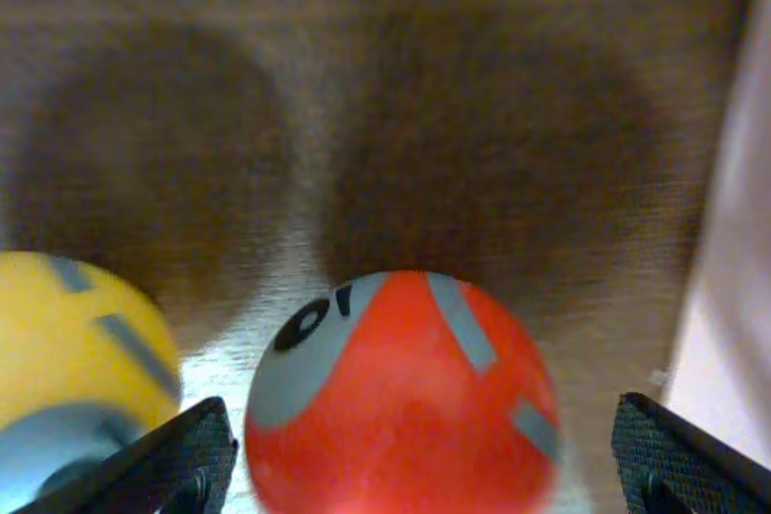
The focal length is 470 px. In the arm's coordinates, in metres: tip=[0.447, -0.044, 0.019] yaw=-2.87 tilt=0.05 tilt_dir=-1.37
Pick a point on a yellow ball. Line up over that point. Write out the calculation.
Yellow ball: at (67, 339)
Going straight down, the gripper lands at: (425, 331)
Offset right in the image ≈ -0.063 m
Offset up in the image ≈ 0.022 m
Image right, in the arm's axes = (cos(yaw), sin(yaw)) = (cos(-2.87), sin(-2.87)) = (-0.963, -0.268)
Image up, in the arm's axes = (-sin(yaw), cos(yaw)) = (0.268, -0.963)
Move = offset right * image right + offset up * image up = -0.063 * (-0.963, -0.268) + 0.022 * (0.268, -0.963) = (0.067, -0.004) m
Target = tip + move = (0.447, -0.044) + (0.067, -0.004) = (0.514, -0.048) m
Length of the move = sqrt(0.067^2 + (-0.004)^2) = 0.067 m
Already lined up (within 0.02 m)? 0.067 >= 0.02, so no
